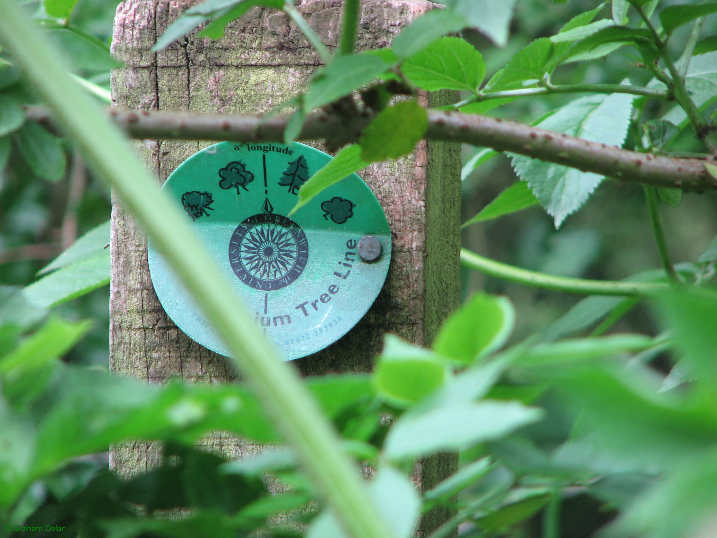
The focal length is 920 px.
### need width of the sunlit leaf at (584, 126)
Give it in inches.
The real-world width of the sunlit leaf at (584, 126) is close to 1.0 in.

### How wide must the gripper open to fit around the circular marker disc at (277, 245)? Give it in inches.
The breadth of the circular marker disc at (277, 245) is about 3.0 in.

